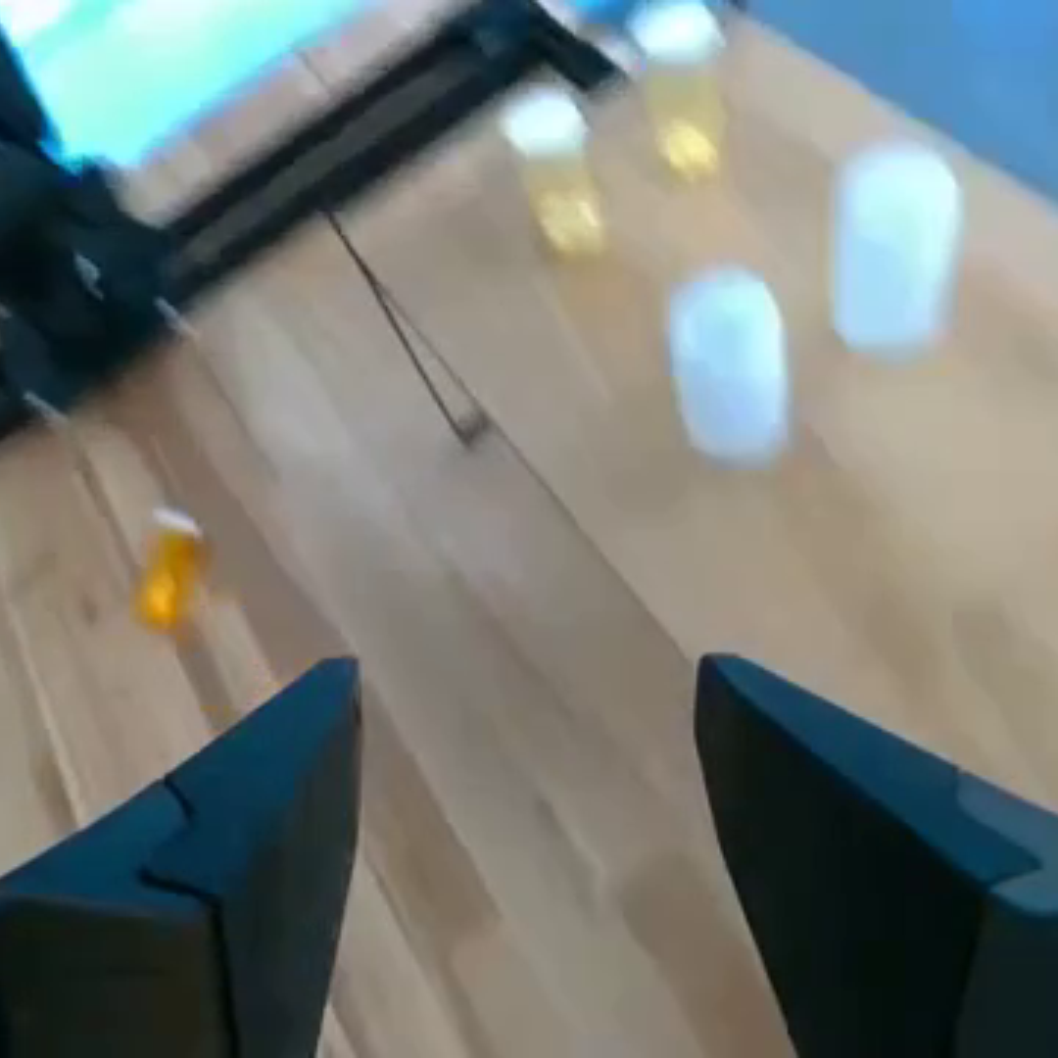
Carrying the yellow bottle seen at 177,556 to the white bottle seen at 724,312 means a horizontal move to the right in the frame.
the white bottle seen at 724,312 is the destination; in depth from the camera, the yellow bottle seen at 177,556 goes closer
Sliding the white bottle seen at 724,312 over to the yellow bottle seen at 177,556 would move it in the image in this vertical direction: down.
